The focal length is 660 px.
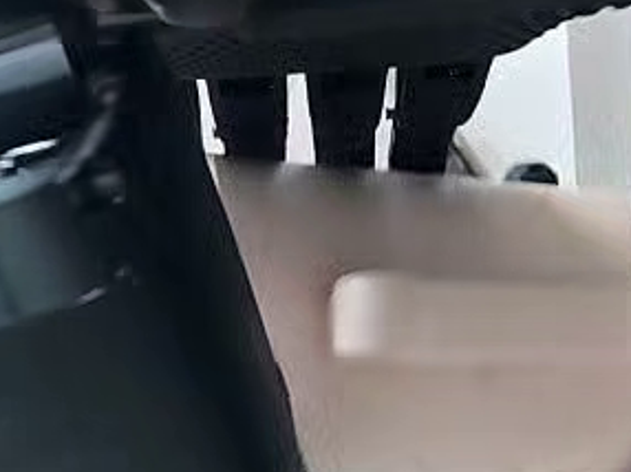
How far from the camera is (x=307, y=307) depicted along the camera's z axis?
9.8cm

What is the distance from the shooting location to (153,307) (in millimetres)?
62

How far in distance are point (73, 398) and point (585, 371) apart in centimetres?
8.2

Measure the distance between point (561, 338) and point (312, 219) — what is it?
4.4 centimetres

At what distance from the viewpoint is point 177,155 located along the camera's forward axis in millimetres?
63

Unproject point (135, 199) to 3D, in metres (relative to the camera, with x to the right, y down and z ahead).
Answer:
(-0.016, -0.003, 0.059)

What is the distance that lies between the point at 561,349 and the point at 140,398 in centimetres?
7.1

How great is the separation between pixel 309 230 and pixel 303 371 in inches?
0.87

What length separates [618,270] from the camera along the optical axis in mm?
112

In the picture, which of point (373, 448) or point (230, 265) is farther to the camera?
point (373, 448)

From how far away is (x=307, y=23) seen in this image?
0.057 meters

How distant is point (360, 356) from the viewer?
9.6 cm

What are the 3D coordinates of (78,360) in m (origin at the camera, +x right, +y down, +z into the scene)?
(-0.023, 0.012, 0.062)

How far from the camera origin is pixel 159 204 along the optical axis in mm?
61

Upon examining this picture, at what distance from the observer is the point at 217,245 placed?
0.224 feet

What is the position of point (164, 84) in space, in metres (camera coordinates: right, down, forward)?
(-0.014, -0.014, 0.062)

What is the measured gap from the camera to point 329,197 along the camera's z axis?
10.8 centimetres

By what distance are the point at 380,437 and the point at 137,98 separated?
0.209 feet

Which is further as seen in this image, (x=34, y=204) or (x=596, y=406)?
(x=596, y=406)

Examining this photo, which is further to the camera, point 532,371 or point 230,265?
point 532,371

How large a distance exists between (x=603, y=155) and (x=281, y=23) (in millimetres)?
377
